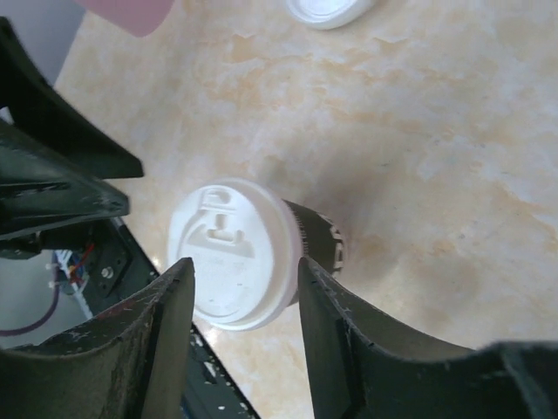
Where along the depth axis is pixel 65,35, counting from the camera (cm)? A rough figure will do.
59cm
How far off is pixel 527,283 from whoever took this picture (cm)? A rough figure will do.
24cm
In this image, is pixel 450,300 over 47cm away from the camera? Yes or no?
no
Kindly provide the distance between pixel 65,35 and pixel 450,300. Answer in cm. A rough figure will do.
67cm
